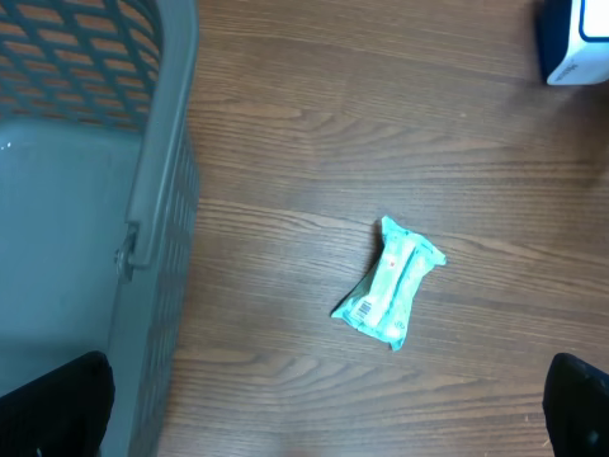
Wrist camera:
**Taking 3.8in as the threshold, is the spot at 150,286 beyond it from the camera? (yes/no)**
yes

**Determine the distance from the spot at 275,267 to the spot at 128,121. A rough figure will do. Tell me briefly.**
Estimated: 9in.

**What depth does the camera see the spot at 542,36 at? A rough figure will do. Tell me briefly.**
20in from the camera.

